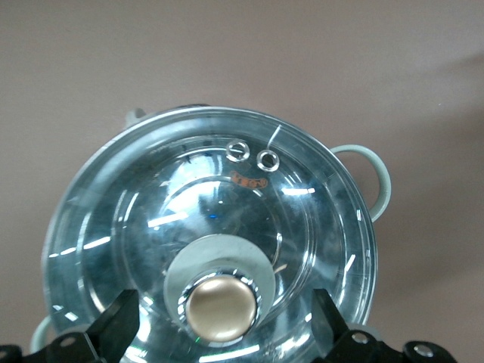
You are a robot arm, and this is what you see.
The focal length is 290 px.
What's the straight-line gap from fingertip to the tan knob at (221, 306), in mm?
approx. 7 mm
